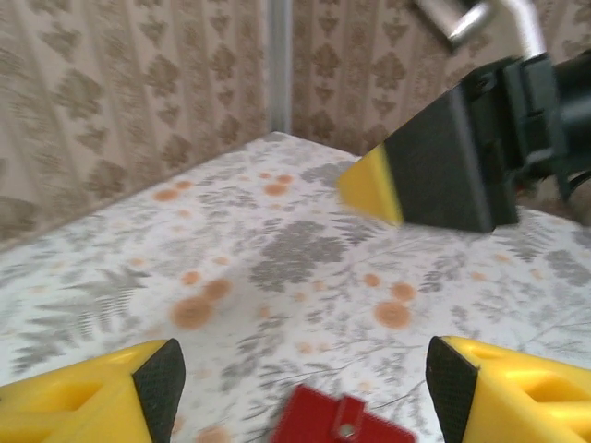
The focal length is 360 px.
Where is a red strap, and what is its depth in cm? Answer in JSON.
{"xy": [349, 413], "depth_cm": 28.7}
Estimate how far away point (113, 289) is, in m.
0.419
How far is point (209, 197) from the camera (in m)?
0.591
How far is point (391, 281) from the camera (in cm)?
44.1
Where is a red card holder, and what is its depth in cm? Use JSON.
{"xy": [315, 417], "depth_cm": 28.6}
